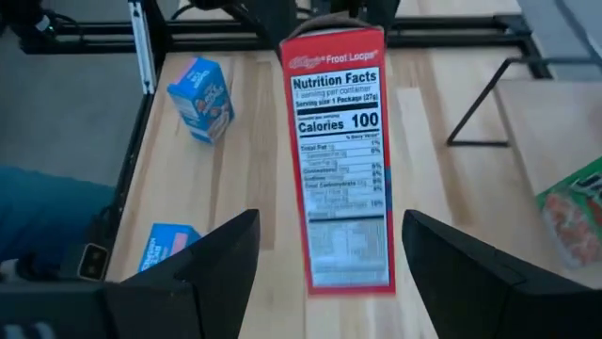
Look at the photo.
### How far am I from the blue box seen at (199, 95), measured at the fingertips? (in cm) Number only.
37.7

